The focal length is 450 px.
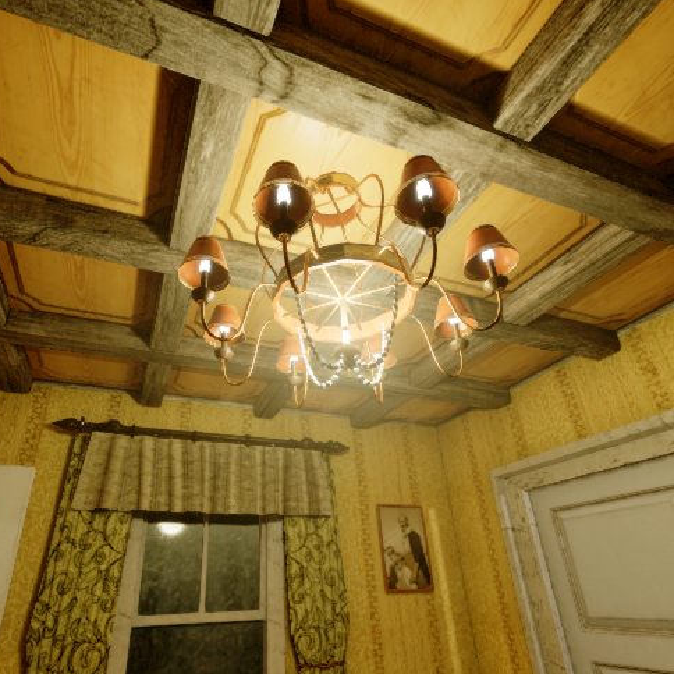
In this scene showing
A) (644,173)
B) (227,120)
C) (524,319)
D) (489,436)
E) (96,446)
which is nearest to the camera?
(227,120)

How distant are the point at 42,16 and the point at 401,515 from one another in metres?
3.53

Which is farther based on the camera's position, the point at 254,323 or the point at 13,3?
the point at 254,323

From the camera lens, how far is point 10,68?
1.25 m

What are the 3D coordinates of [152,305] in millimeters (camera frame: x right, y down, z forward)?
(-962, -157, 2246)

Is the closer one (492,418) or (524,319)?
(524,319)

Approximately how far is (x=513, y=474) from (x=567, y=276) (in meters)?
1.70

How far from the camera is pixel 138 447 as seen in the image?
9.01ft

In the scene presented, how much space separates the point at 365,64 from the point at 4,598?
2.33 metres

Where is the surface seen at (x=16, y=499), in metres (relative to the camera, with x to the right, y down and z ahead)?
(-1.41, 0.71, 1.78)

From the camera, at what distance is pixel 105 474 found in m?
2.56

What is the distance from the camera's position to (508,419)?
3.44 meters

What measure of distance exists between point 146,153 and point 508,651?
3664 mm

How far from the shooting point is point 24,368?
101 inches

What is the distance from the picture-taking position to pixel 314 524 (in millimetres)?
3087

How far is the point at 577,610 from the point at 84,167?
137 inches

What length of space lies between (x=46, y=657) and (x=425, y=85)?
10.1 ft

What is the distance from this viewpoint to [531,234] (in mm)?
2055

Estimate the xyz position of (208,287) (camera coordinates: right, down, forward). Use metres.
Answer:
(-0.41, -0.15, 1.38)

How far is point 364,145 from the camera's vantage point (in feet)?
5.21

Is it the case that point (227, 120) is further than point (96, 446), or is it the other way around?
point (96, 446)

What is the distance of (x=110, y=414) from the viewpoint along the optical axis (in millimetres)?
2933

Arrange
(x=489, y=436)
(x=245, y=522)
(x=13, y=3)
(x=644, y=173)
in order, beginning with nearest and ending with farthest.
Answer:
(x=13, y=3)
(x=644, y=173)
(x=245, y=522)
(x=489, y=436)
